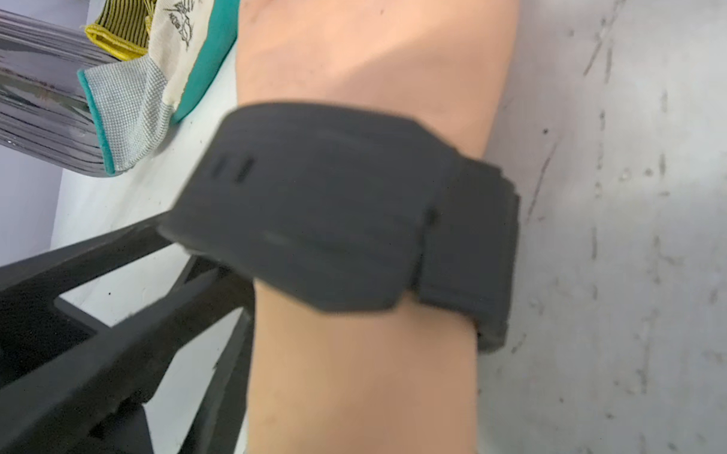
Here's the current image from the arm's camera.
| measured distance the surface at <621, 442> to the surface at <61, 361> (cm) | 12 |
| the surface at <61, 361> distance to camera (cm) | 9 |
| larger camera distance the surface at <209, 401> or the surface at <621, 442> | surface at <209, 401> |
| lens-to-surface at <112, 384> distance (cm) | 9 |
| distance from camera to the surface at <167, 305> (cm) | 10 |
